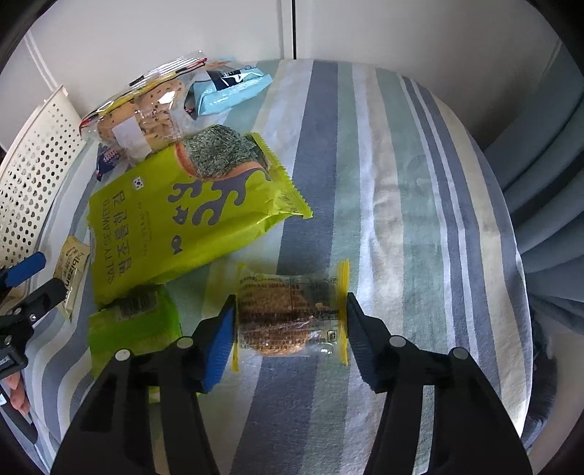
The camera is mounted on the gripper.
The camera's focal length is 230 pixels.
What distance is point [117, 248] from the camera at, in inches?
3.9 inches.
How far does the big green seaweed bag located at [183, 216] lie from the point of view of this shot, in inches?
I'd say 4.2 inches.
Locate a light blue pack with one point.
[230, 88]
